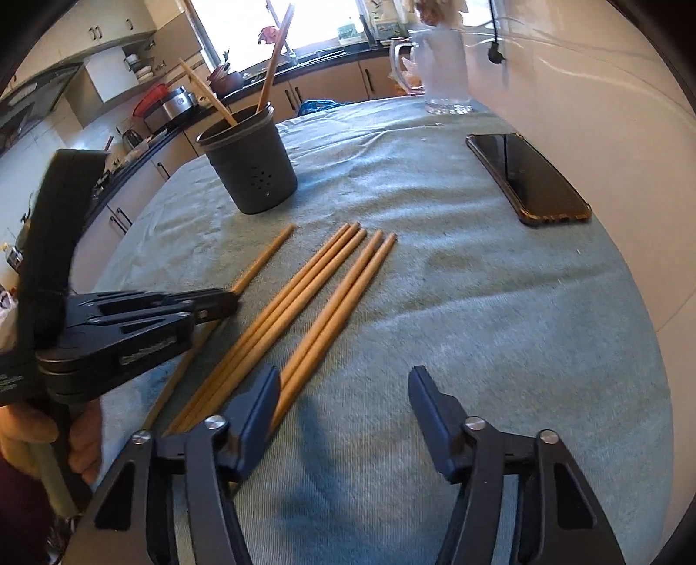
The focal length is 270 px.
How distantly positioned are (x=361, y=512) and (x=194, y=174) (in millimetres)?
581

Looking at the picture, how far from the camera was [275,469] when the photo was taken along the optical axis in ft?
0.386

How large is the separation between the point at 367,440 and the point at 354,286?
0.092m

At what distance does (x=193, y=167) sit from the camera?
484 mm

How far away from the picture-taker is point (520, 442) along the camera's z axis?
0.218 feet

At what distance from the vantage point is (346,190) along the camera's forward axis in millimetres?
242

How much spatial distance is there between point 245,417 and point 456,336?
0.112 m

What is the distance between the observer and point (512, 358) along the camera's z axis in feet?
0.388

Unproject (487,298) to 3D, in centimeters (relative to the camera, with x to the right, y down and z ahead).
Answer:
(8.6, -0.1, 14.3)

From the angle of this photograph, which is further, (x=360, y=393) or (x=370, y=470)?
(x=360, y=393)

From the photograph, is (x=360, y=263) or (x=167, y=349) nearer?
(x=167, y=349)

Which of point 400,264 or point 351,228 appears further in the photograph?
point 351,228

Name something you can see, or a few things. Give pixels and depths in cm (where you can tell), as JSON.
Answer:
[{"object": "glass jug", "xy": [444, 70]}, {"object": "black phone", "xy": [527, 178], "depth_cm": 18.2}]

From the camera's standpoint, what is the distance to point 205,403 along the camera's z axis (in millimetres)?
144

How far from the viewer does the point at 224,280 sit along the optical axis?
0.698 ft

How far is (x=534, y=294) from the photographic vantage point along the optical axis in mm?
134

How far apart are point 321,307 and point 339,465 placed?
97 millimetres

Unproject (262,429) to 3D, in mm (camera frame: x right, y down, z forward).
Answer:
(-30, 48, 87)
